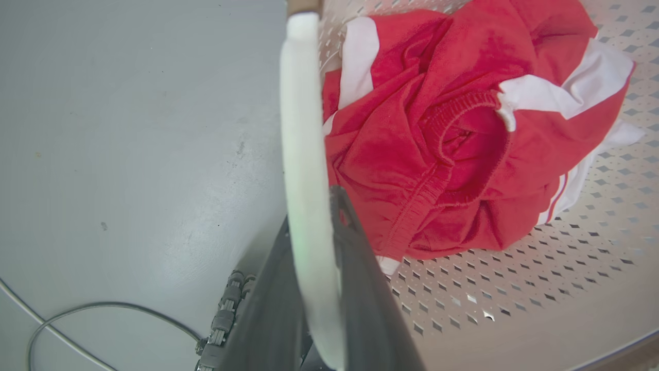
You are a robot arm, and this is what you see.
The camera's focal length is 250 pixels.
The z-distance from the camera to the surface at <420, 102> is 19.9 centimetres.
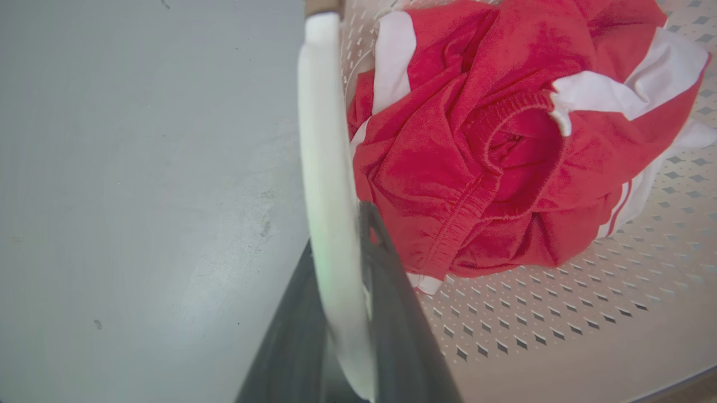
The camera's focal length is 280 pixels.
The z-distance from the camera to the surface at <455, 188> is 18.6 centimetres.
